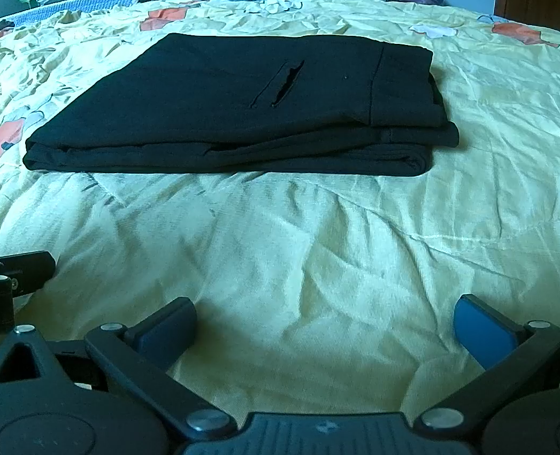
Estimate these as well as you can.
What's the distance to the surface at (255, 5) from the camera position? about 625 mm
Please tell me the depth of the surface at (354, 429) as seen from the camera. about 56 mm
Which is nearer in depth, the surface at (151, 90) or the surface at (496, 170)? the surface at (496, 170)
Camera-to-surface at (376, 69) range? about 271 mm
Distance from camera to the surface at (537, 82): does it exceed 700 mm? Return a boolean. false
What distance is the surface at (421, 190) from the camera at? about 204 mm
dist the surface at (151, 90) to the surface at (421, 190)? about 211 mm
